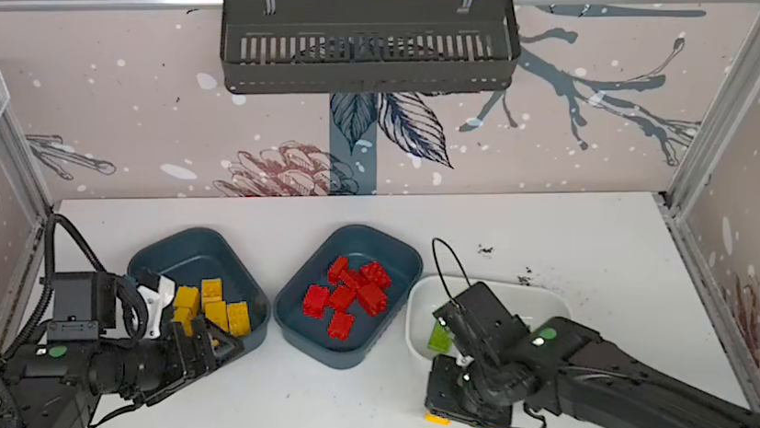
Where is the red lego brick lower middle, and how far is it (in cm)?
(371, 272), 111.2 cm
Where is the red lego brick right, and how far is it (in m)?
(372, 294), 1.078 m
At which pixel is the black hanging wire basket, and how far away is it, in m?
(270, 43), 0.974 m
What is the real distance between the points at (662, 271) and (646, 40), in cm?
38.3
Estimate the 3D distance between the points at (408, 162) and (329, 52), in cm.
26.4
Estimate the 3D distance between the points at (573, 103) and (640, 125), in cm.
13.3
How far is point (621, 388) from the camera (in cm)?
55.2
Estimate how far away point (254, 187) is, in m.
1.277
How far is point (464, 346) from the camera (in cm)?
69.9
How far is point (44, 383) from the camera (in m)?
0.569
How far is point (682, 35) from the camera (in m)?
1.048
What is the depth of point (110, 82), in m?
1.109
